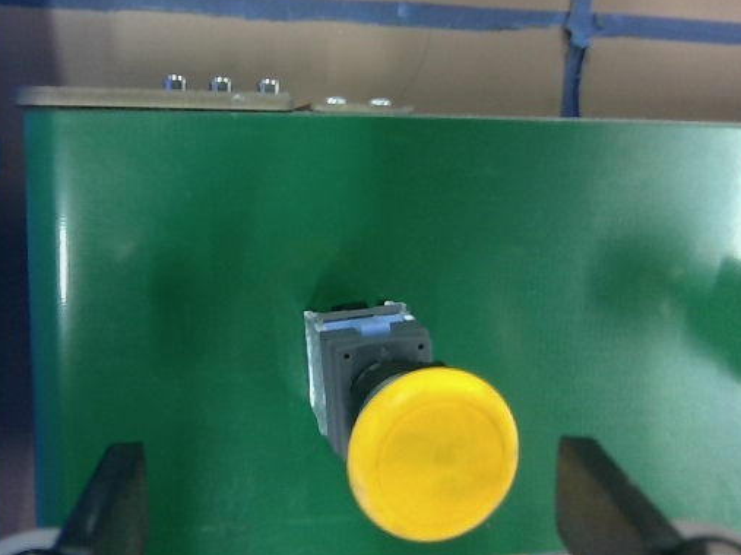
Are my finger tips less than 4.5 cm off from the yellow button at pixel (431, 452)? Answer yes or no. yes
